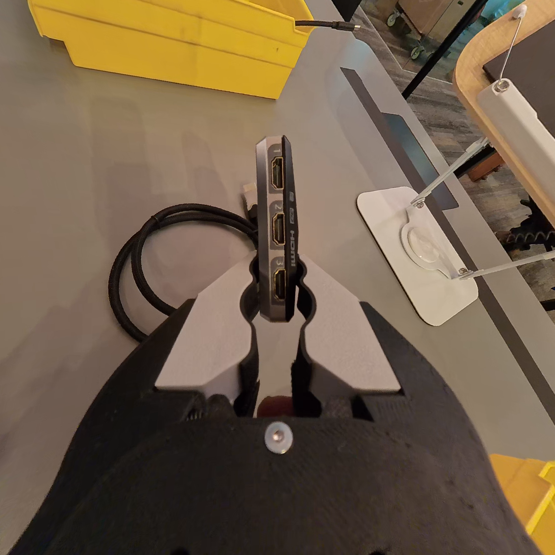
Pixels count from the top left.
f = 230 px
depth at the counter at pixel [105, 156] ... 24.0cm
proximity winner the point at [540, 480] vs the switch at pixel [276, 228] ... the switch at pixel [276, 228]
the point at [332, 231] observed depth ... 32.2cm
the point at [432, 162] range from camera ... 51.5cm
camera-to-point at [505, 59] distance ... 22.2cm
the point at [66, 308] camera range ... 18.2cm
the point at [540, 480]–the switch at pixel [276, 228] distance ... 26.5cm
